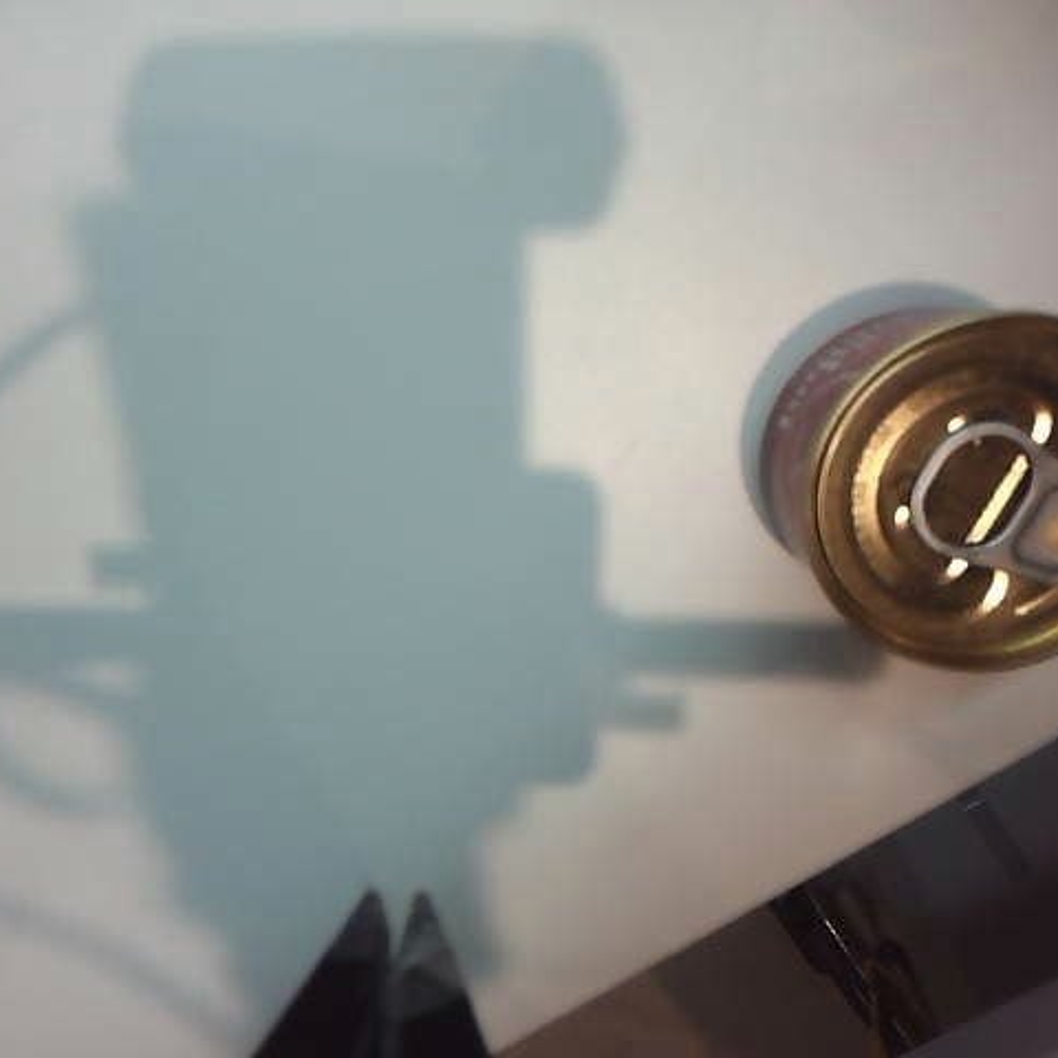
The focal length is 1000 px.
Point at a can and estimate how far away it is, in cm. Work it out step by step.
Pixel: (966, 468)
Opposite edges: (968, 311), (968, 666)
Apparent size = 666 − 311 = 355 px
Actual size ≈ 5.5 cm
Distance from the camera = focal length × actual size ÷ apparent size = 1000 × 5.5 ÷ 355 = 15.5 cm
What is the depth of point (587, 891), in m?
0.209
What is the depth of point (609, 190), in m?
0.174
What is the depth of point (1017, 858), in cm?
44.2
